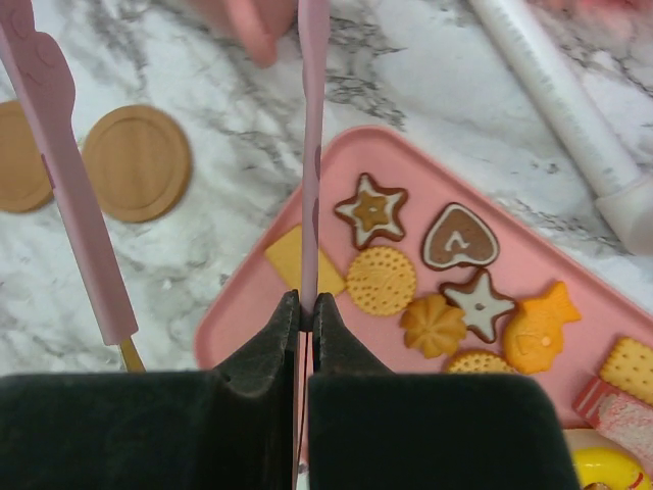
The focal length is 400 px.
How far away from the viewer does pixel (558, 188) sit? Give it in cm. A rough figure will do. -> 27 cm.
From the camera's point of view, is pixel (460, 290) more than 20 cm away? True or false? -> True.
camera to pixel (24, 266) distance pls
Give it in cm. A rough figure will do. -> 32 cm.
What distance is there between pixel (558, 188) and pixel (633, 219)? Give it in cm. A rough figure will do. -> 5 cm.
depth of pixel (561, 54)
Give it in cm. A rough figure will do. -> 24 cm.
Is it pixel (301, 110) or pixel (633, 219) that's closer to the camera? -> Pixel (633, 219).
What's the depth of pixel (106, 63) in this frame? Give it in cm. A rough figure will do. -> 31 cm.
